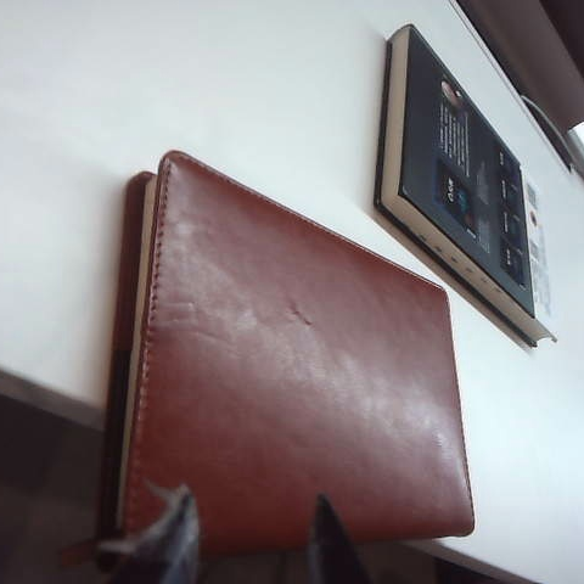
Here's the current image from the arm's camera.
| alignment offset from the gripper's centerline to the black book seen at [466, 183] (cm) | 13.1 to the right / 5.4 down |
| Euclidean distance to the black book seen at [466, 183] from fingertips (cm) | 38.3 |
